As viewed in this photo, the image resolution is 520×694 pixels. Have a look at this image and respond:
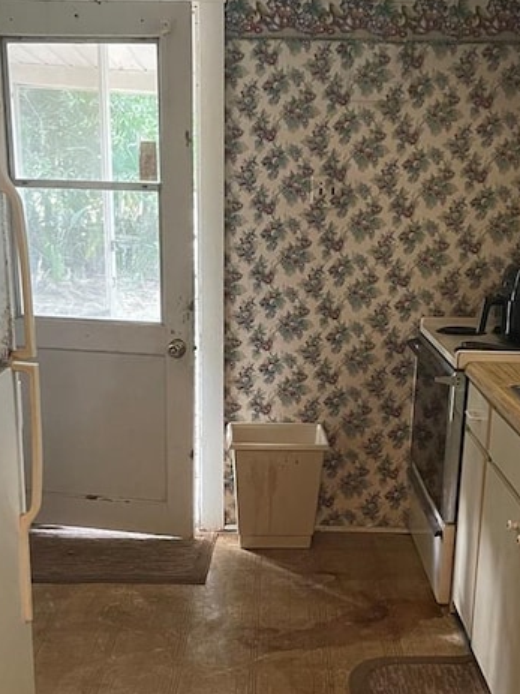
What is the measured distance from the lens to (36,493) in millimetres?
1908

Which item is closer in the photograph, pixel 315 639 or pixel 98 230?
pixel 315 639

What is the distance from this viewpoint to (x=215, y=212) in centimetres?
368

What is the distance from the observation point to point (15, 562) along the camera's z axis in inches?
73.7

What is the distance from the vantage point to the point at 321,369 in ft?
12.5

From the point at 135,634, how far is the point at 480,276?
76.9 inches

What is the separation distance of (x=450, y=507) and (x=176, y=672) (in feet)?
3.47

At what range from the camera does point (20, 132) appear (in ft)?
11.8

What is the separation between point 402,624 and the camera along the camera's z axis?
3.06 meters

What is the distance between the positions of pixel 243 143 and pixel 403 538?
1767 millimetres

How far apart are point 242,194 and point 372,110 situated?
602 millimetres

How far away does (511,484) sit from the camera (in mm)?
2320

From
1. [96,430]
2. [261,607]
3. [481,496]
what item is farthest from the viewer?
[96,430]

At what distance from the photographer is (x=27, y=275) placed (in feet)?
6.21

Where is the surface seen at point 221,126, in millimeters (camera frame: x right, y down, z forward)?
(-148, -846, 3635)

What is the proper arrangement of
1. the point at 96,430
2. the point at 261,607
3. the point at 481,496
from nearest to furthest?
the point at 481,496, the point at 261,607, the point at 96,430

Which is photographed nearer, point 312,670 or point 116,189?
point 312,670

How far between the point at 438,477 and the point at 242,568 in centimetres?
88

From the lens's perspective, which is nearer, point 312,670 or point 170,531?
point 312,670

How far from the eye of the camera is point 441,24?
11.7 ft

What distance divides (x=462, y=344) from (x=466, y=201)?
2.62 ft

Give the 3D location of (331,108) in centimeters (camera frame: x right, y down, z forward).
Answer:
(28, -92, 365)

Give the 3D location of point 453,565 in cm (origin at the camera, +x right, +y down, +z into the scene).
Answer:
(67, 75, 306)
